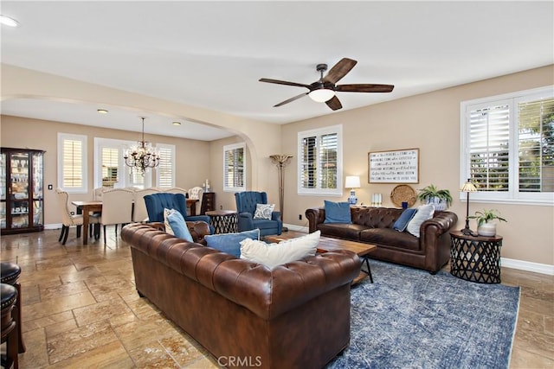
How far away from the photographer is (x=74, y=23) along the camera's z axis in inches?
101

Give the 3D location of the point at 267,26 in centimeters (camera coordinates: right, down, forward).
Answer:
(-10, -152, 261)

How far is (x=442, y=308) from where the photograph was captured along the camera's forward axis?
2.55 metres

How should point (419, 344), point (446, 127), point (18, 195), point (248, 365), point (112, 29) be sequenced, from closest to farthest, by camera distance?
point (248, 365), point (419, 344), point (112, 29), point (446, 127), point (18, 195)

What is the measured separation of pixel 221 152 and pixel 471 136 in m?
6.74

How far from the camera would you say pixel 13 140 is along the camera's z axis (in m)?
6.05

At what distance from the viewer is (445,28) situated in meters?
2.65

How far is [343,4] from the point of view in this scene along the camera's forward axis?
2297mm

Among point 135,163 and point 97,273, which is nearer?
point 97,273

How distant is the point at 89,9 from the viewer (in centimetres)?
236

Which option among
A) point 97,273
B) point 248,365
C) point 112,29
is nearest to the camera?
point 248,365

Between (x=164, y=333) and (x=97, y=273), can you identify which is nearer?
(x=164, y=333)

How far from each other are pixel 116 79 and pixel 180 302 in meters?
3.48

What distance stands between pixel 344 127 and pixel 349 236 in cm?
245

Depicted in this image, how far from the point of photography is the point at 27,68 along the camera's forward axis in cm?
355

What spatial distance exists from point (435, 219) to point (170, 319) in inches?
130

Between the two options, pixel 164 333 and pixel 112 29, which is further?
pixel 112 29

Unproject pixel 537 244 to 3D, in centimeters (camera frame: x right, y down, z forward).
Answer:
(345, 79, 358)

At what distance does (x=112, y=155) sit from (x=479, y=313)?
326 inches

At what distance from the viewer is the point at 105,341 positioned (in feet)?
6.73

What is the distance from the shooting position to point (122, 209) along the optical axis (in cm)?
521

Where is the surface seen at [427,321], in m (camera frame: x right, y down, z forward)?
(1.28, 1.18, 2.32)

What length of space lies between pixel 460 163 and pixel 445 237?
1.21 metres
